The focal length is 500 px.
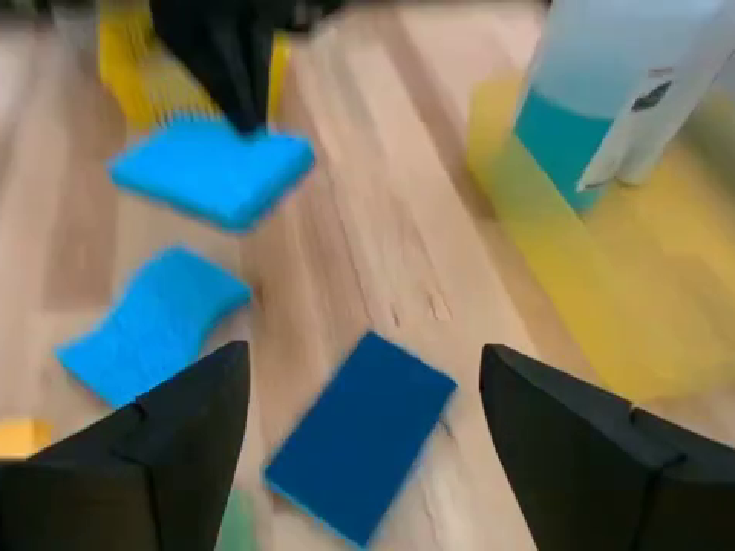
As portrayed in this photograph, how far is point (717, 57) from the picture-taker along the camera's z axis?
13.77 inches

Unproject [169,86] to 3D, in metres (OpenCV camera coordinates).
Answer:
(-0.160, -0.153, 0.391)

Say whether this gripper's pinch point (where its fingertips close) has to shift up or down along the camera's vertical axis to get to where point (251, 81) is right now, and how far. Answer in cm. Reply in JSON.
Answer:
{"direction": "up", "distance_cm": 12.5}

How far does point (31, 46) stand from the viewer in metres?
0.49

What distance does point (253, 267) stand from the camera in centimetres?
34.3

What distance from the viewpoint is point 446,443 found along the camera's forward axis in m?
0.28

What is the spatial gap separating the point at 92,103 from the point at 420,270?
0.34 meters

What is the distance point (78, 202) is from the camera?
363mm

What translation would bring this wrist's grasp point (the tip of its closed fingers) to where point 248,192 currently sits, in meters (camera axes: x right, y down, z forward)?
(-0.057, -0.059, 0.123)

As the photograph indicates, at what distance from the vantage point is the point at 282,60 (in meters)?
0.42

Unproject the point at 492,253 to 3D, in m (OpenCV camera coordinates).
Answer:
(0.090, -0.016, 0.374)

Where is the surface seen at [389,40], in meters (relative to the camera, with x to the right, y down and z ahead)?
(0.023, -0.259, 0.556)

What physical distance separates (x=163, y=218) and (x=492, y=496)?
0.940 feet

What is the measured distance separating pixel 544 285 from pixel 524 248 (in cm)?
3.1

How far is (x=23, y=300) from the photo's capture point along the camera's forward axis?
12.05 inches

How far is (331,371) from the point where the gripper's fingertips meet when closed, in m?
0.20

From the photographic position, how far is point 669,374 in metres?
0.26

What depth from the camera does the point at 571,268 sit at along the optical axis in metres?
0.32

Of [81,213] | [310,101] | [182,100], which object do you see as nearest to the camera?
[81,213]

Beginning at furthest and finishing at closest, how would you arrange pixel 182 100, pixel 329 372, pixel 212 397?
pixel 182 100 → pixel 329 372 → pixel 212 397

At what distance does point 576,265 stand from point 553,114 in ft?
0.34

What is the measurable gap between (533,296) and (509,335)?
41 millimetres

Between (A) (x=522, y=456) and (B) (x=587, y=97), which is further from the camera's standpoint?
(B) (x=587, y=97)

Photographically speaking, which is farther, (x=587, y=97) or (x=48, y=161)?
(x=48, y=161)

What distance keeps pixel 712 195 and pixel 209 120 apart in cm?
40.6

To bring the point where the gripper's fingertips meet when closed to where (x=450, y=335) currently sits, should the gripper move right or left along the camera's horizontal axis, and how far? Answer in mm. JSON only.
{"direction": "right", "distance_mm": 52}

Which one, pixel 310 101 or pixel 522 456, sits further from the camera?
pixel 310 101
